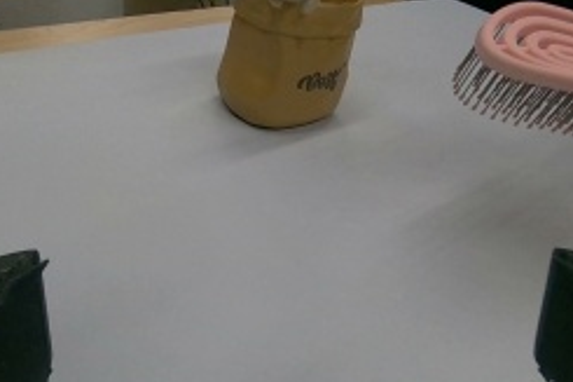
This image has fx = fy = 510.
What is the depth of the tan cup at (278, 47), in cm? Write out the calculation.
True span ≈ 7.7 cm
Edge pixels: (227, 35), (347, 64)
Span in pixels = √((347 - 227)² + (64 - 35)²) = 123 px
Distance from the camera = focal length × true span / span in pixels = 510 × 7.7 / 123 = 31.9 cm
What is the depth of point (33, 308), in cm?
8.3
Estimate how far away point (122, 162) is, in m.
0.277
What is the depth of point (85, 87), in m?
0.338
